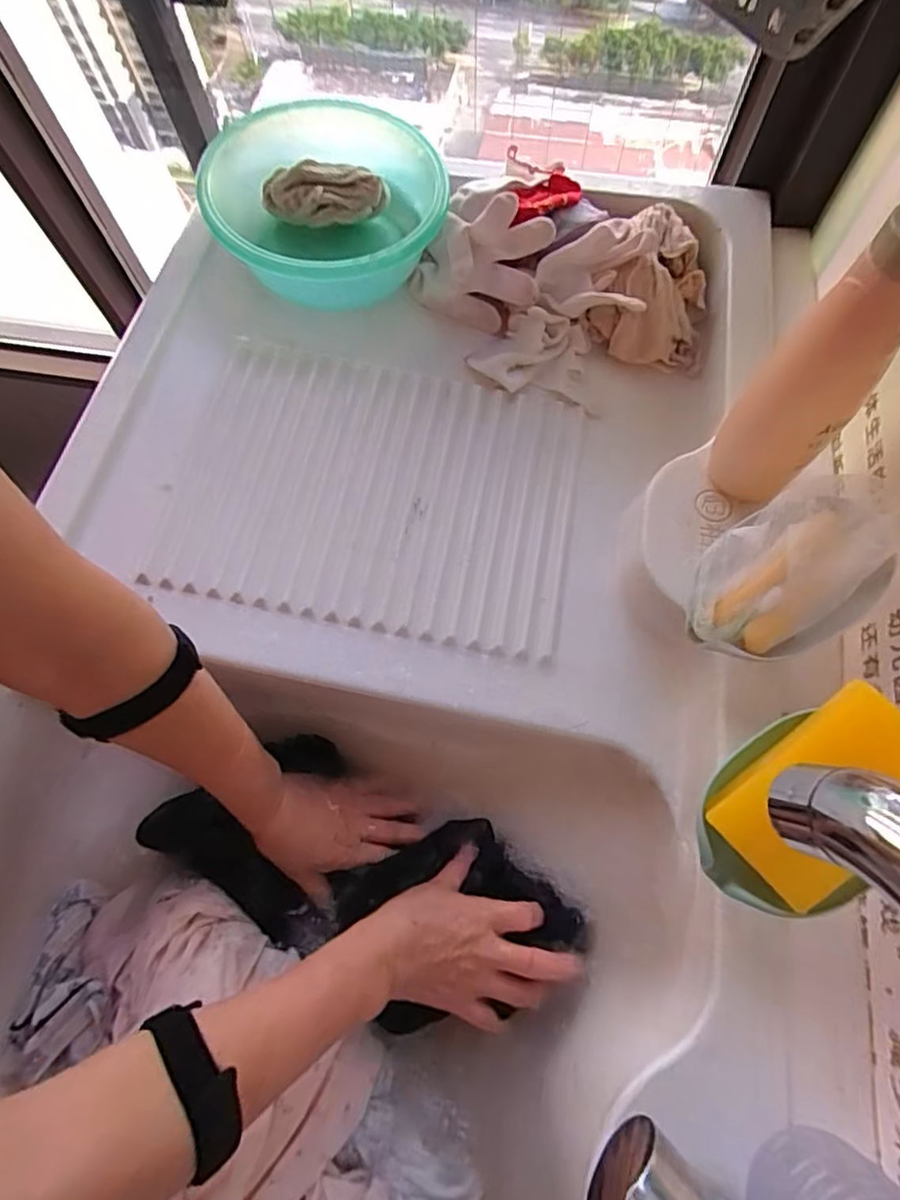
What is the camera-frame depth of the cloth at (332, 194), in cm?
59.4
